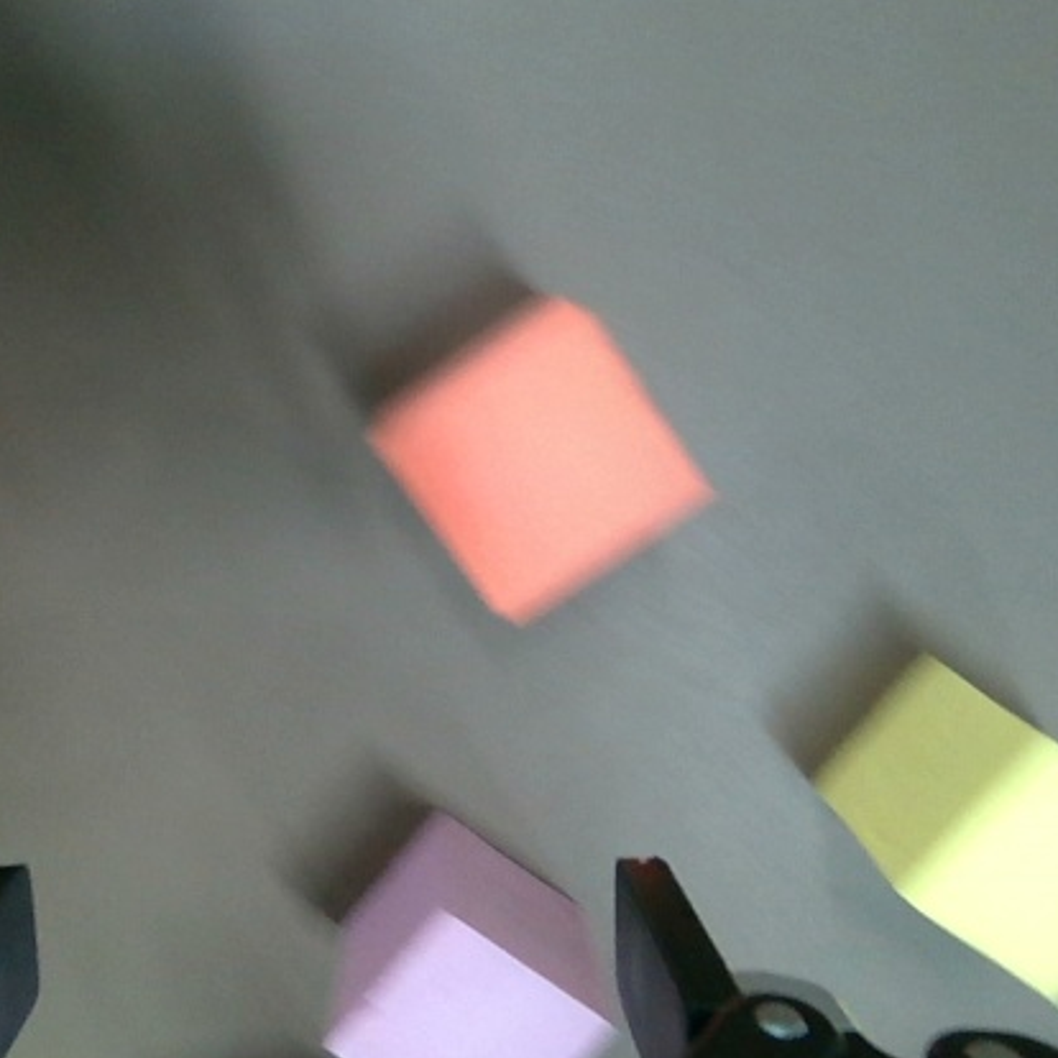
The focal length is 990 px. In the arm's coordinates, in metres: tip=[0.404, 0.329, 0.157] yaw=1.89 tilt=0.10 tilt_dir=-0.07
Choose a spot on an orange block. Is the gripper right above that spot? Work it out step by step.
Orange block: pixel (535, 456)
Spot straight below the gripper: (372, 591)
Offset right in the image ≈ 0.045 m
Offset up in the image ≈ 0.054 m
Image right, in the arm's axes = (cos(yaw), sin(yaw)) = (cos(1.89), sin(1.89)) = (-0.314, 0.949)
Image up, in the arm's axes = (-sin(yaw), cos(yaw)) = (-0.949, -0.314)
Move = offset right * image right + offset up * image up = 0.045 * (-0.314, 0.949) + 0.054 * (-0.949, -0.314) = (-0.065, 0.026) m
New position = tip + move = (0.404, 0.329) + (-0.065, 0.026) = (0.339, 0.355) m
Distance to move = sqrt((-0.065)^2 + 0.026^2) = 0.070 m
Lined up (within 0.02 m)? 0.070 >= 0.02, so no
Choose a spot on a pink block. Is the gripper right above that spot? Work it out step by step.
Pink block: pixel (474, 1008)
Spot straight below the gripper: (372, 591)
Offset right in the image ≈ 0.031 m
Offset up in the image ≈ -0.110 m
Image right, in the arm's axes = (cos(yaw), sin(yaw)) = (cos(1.89), sin(1.89)) = (-0.314, 0.949)
Image up, in the arm's axes = (-sin(yaw), cos(yaw)) = (-0.949, -0.314)
Move = offset right * image right + offset up * image up = 0.031 * (-0.314, 0.949) + (-0.110) * (-0.949, -0.314) = (0.095, 0.064) m
New position = tip + move = (0.404, 0.329) + (0.095, 0.064) = (0.499, 0.393) m
Distance to move = sqrt(0.095^2 + 0.064^2) = 0.115 m
Lined up (within 0.02 m)? 0.115 >= 0.02, so no
